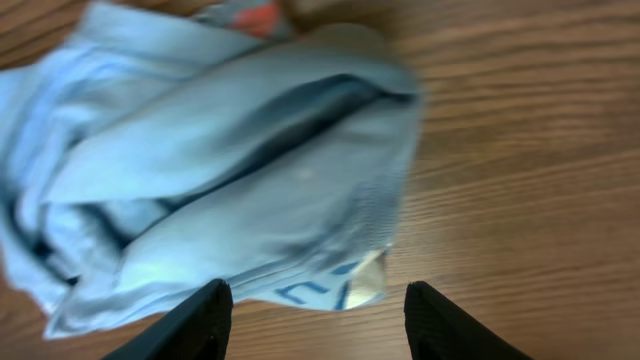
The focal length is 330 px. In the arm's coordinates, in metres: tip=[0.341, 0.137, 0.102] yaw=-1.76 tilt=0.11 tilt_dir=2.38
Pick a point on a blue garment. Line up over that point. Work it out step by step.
Blue garment: at (165, 109)
Where the gripper would land: (329, 145)
Gap right in the picture ≈ -0.074 m
Gap up in the picture ≈ 0.031 m
Picture right, in the arm's axes = (cos(yaw), sin(yaw)) = (cos(-1.76), sin(-1.76)) = (-0.188, -0.982)
Picture up, in the arm's axes = (-sin(yaw), cos(yaw)) = (0.982, -0.188)
Move = gap right * picture right + gap up * picture up = -0.074 * (-0.188, -0.982) + 0.031 * (0.982, -0.188) = (0.044, 0.067) m
New position = tip + move = (0.341, 0.137) + (0.044, 0.067) = (0.385, 0.204) m
Length of the move = sqrt(0.044^2 + 0.067^2) = 0.080 m
Lined up before the move (within 0.02 m)? 0.080 >= 0.02, so no
